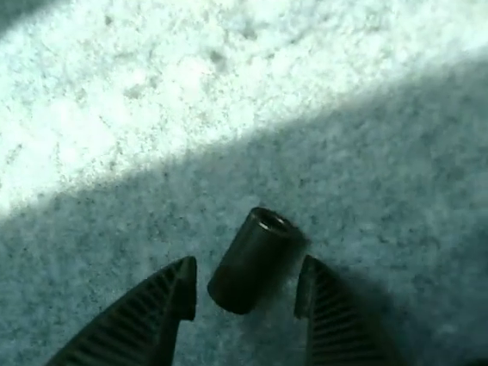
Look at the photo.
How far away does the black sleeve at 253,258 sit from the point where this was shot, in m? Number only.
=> 0.12
